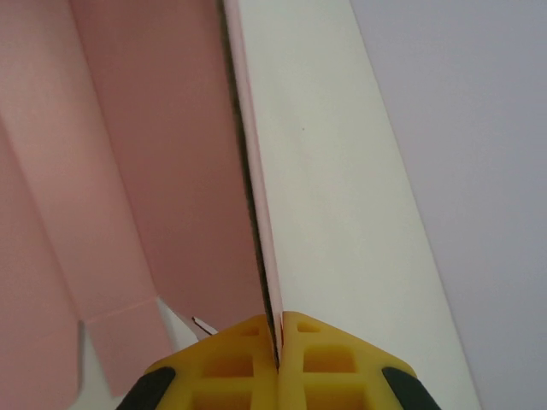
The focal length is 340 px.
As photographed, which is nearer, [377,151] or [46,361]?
[46,361]

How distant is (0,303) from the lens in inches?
5.44

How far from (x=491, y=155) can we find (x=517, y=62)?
0.354ft

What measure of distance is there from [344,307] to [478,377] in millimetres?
356

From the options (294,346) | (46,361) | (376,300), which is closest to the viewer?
(294,346)

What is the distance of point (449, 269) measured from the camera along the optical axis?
50.5 centimetres

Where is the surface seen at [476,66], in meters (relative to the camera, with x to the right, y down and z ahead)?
(0.246, -0.169, 0.403)

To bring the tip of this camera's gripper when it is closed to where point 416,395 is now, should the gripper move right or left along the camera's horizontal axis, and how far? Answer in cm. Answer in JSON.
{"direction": "right", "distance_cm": 2.3}

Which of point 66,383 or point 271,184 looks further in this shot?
point 271,184

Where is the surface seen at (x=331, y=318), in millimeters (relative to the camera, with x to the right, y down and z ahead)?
(53, 108, 317)

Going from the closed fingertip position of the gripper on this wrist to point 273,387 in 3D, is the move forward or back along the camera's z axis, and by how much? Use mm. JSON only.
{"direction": "back", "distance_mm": 36}

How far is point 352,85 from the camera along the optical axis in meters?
0.439

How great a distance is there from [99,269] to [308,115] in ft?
0.853

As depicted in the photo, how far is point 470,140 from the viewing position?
17.00 inches

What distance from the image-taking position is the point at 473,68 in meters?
0.406

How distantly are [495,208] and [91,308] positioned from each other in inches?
18.55

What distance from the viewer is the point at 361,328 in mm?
349

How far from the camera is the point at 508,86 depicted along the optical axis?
1.271 feet

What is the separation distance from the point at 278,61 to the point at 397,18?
224mm

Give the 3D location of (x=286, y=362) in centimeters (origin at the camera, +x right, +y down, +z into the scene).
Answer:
(0.2, 3.1, 6.5)

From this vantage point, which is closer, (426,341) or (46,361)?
(46,361)

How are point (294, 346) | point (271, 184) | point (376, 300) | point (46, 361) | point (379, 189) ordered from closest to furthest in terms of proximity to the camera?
1. point (294, 346)
2. point (46, 361)
3. point (271, 184)
4. point (376, 300)
5. point (379, 189)

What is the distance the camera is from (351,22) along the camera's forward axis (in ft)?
1.545

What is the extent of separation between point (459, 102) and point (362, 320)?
30.2 cm

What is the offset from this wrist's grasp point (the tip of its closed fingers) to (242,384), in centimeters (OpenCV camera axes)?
(-0.7, -0.3, -3.4)

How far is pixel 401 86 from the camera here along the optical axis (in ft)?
1.547

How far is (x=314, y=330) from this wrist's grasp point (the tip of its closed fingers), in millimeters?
17
